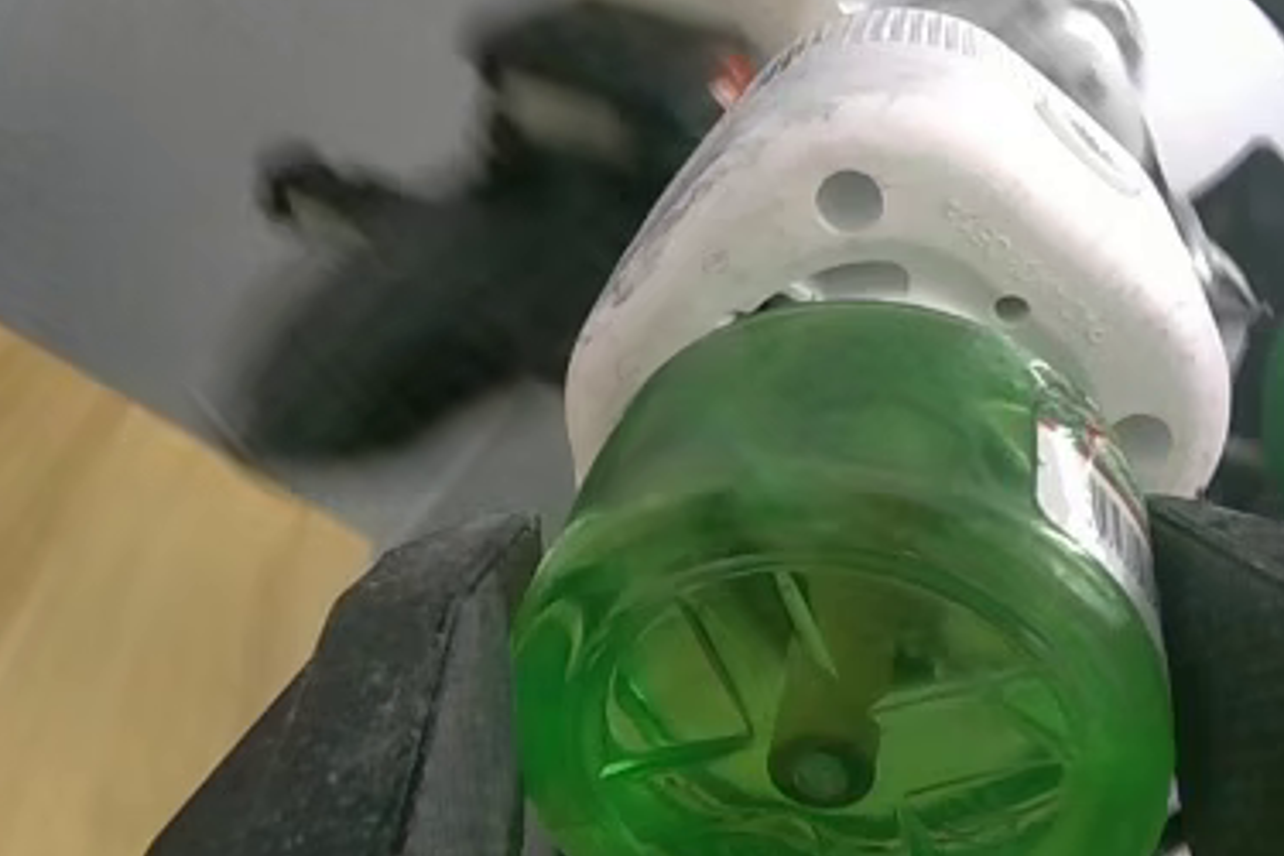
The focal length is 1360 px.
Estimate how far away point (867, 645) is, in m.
0.085
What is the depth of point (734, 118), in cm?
12.7
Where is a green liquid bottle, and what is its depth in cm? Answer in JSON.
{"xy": [847, 693], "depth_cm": 8.7}
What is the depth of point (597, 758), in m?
0.092
